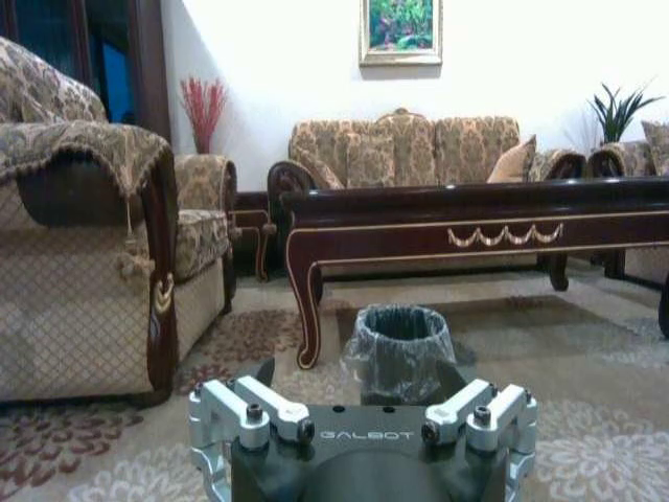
Distance of pixel (47, 406) from the lens? Measure in m. Tell me briefly.
Roughly 1.09 m.
For the log: distance between the bin @ (399, 351) and pixel (569, 235)? Measure in m. Tell me briefly. If something is missing from the image, reply none.
Straight line: 0.93 m.
Find any table. Give the pixel, then the depth in m. If something is missing from the image, reply none.
(470, 225), 1.24 m
